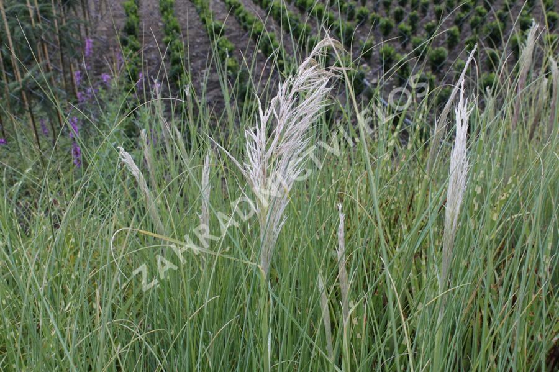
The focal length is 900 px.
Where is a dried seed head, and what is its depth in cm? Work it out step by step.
Pixel: (456, 182)
Edge pixels: (443, 285), (463, 86)
Apparent size = √((463 − 443)² + (285 − 86)²) = 200 px
Real size ≈ 37.0 cm
Distance from the camera = focal length × real size ÷ apparent size = 900 × 37.0 ÷ 200 = 166.5 cm
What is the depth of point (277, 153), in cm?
157.2
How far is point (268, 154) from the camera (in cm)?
154.6
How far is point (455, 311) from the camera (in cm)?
211.5
